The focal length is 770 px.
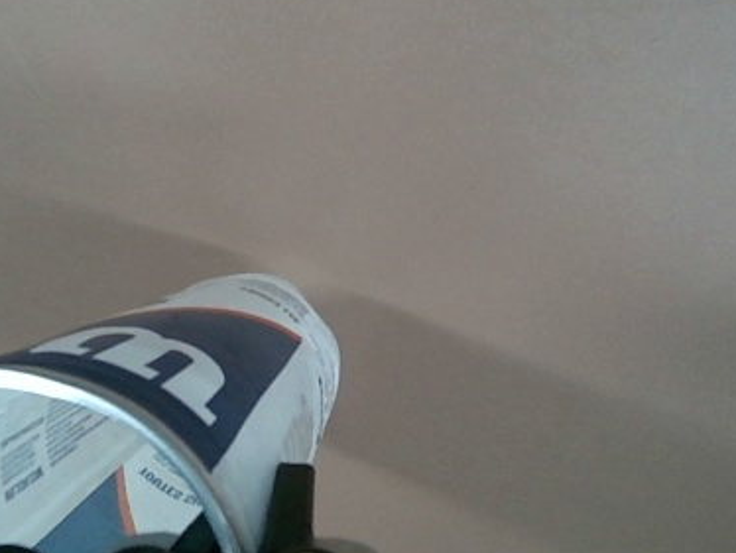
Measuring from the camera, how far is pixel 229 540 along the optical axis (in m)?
0.126

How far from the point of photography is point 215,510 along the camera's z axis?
0.123 m

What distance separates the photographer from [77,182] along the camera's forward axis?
349 mm

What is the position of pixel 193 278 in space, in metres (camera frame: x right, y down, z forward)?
(-0.083, 0.001, 0.358)

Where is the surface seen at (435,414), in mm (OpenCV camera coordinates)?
(31, 65, 366)

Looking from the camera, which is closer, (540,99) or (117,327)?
(117,327)

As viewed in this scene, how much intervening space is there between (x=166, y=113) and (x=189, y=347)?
209mm

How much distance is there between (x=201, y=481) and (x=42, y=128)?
0.274 m

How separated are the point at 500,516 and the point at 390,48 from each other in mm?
226

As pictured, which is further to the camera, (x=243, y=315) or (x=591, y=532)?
(x=591, y=532)

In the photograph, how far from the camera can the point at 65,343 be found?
0.479 feet

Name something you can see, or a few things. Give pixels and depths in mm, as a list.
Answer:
- tennis can (101, 447): 211 mm

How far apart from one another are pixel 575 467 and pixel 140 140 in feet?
0.832

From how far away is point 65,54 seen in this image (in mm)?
335

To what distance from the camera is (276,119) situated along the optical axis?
0.337 metres

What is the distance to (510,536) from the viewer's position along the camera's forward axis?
1.243 ft

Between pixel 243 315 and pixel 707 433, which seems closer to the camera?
pixel 243 315

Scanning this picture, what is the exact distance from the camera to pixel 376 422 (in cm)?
36.8
